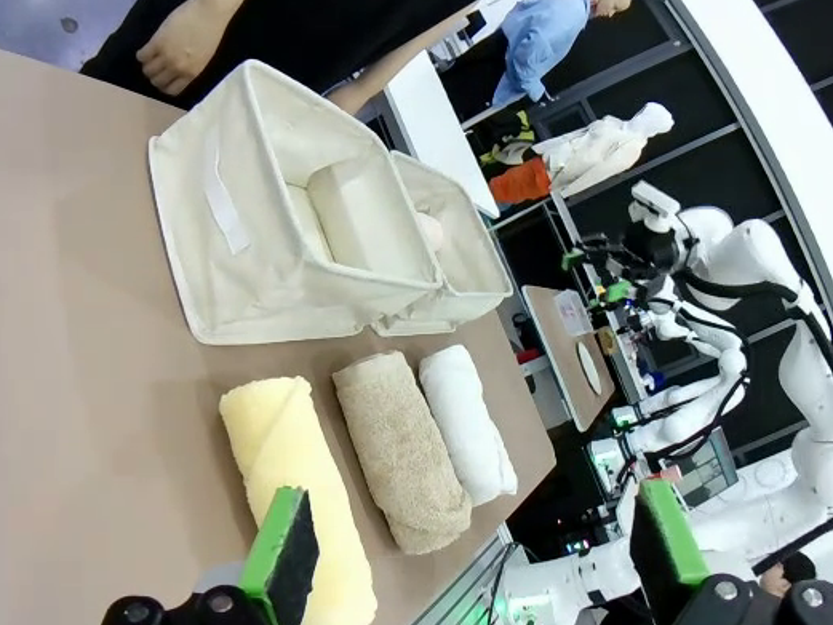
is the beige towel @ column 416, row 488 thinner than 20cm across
Yes.
